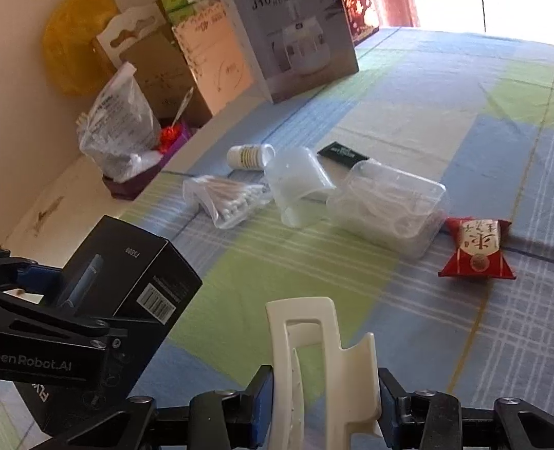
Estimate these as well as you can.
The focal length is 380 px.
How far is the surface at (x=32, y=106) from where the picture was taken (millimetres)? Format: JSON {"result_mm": 1256}
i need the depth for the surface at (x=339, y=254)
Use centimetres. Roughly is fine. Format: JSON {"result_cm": 27}
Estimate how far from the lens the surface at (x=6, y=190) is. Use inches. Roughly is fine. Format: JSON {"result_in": 50}
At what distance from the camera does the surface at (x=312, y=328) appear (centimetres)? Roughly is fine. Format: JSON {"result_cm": 14}
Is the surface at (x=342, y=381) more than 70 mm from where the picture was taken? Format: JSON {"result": true}
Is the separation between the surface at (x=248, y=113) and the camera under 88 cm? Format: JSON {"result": true}
